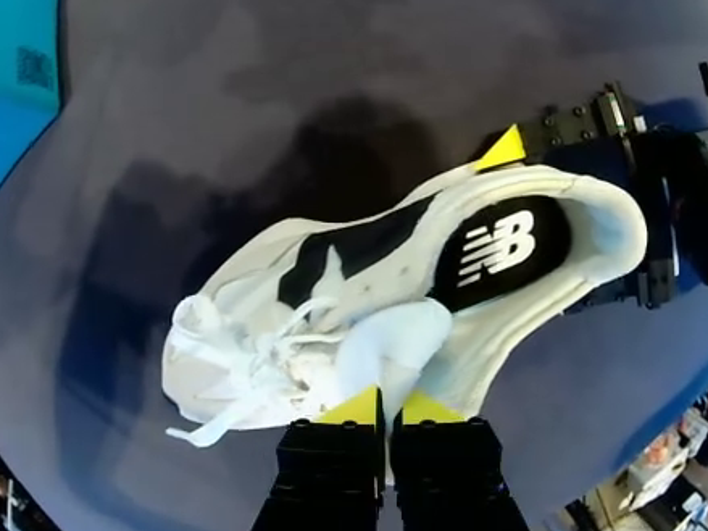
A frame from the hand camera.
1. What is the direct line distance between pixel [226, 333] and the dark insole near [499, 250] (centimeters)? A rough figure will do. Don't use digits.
Sixteen centimetres.
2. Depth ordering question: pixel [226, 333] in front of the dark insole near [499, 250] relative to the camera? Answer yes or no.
Yes.
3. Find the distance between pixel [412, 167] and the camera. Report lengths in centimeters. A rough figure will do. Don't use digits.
Twenty-two centimetres.
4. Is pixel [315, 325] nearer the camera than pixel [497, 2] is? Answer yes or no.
Yes.
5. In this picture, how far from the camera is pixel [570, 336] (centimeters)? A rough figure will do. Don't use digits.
Twenty-five centimetres.
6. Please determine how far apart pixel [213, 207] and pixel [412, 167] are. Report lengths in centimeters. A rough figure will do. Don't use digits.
Fourteen centimetres.
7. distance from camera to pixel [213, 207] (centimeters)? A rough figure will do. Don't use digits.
Twenty-two centimetres.
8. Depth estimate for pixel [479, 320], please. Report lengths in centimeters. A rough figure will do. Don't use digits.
Seventeen centimetres.
